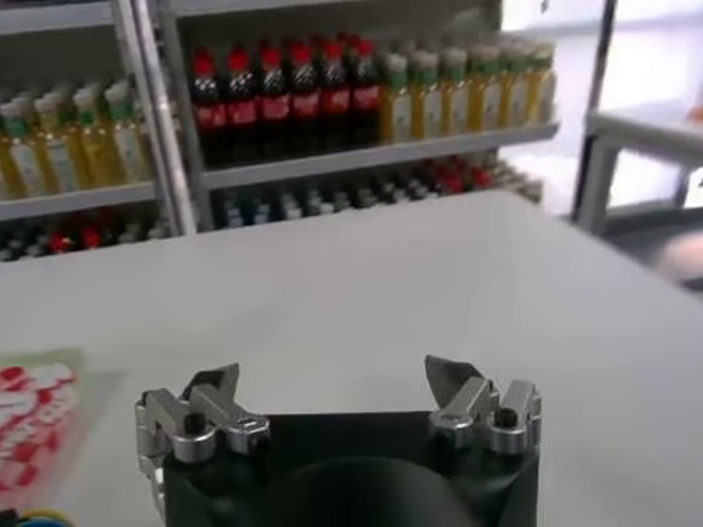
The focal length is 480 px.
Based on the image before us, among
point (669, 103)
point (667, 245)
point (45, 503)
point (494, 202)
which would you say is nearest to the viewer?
point (45, 503)

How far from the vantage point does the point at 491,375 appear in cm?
33.8

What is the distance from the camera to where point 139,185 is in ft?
3.372

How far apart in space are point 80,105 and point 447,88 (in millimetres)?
815

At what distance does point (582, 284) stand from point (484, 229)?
136 mm

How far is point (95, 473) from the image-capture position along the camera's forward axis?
0.277 meters

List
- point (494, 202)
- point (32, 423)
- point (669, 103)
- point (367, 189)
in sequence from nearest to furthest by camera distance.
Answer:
1. point (32, 423)
2. point (494, 202)
3. point (669, 103)
4. point (367, 189)

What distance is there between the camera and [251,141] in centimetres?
108.2

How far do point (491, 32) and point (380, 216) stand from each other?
1091mm

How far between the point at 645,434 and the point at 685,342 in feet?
0.360

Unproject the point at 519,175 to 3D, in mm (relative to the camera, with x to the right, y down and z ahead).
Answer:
(456, -240, 1328)

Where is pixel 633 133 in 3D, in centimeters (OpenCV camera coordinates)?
(55.0, -25.3, 95.8)

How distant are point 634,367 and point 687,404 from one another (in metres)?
0.038

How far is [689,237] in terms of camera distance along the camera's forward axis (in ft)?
7.239

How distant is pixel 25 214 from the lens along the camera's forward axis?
3.271 ft

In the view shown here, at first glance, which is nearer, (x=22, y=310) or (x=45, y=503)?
(x=45, y=503)

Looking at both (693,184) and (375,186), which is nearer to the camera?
(375,186)

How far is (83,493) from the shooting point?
26.5cm

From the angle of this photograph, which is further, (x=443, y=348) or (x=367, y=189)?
(x=367, y=189)

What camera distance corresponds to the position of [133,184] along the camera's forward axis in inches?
40.82

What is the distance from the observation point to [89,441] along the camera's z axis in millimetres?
298

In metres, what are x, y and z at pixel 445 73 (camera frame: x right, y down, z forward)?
(0.220, -0.444, 1.129)

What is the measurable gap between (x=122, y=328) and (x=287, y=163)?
0.738 meters
